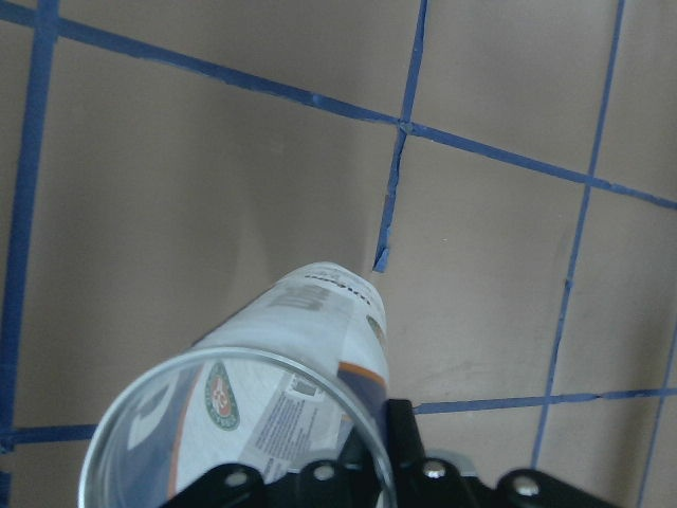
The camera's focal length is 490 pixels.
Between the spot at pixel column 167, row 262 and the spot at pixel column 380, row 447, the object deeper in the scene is the spot at pixel column 167, row 262.
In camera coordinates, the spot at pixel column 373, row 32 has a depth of 364 mm.
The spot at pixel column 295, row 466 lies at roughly 186 mm from the camera.
